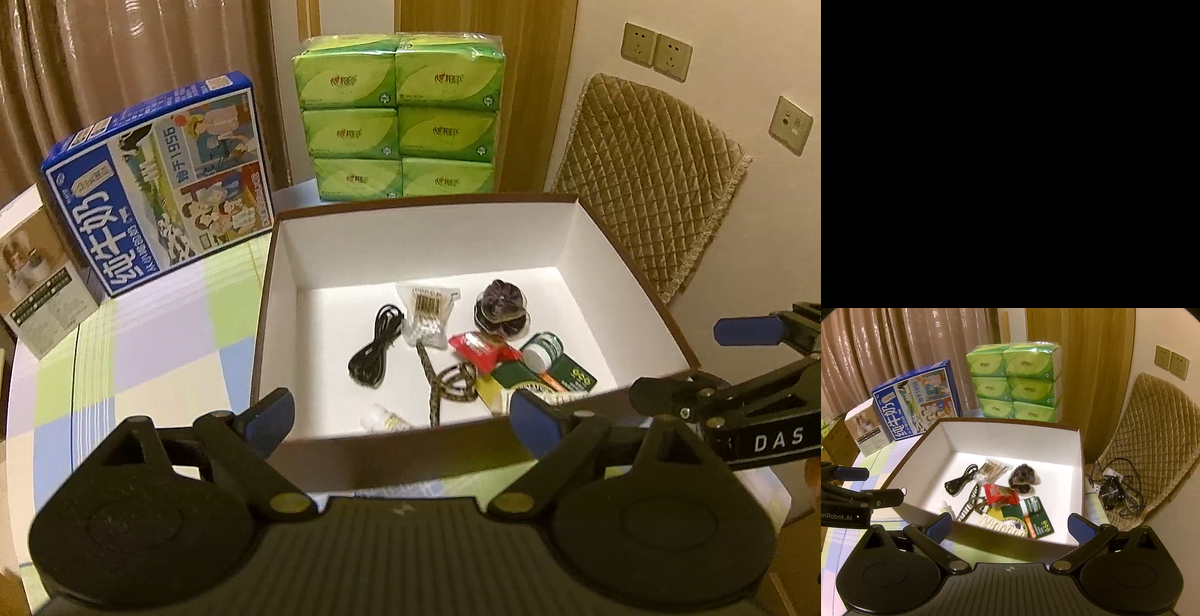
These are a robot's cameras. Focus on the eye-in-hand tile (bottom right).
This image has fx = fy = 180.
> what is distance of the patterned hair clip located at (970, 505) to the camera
36.1 centimetres
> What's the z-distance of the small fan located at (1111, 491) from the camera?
64.8 centimetres
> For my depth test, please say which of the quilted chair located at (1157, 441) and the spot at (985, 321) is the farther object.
the spot at (985, 321)
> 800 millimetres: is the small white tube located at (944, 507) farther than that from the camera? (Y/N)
N
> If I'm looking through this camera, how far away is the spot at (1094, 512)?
33.3 centimetres
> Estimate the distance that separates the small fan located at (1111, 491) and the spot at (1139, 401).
40.6 centimetres
